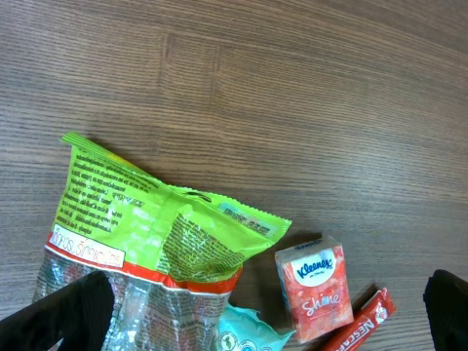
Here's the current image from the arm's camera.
Prompt: If you flipped this picture across its horizontal axis, on which side of the green packet at column 169, row 234 would the teal packet at column 245, row 334 be: right or left?
Response: right

Prompt: Which side of the teal packet at column 245, row 334, right or left, should a spoon go if it must sit between the teal packet at column 245, row 334 and the green packet at column 169, row 234 in the picture?
Response: left

